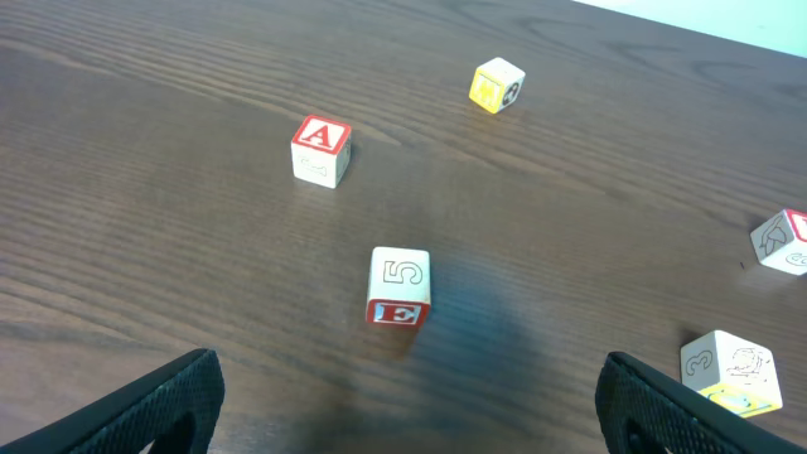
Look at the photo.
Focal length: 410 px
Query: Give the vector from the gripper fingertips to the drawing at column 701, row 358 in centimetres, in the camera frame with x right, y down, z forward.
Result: [15.9, 3.6, 12.2]
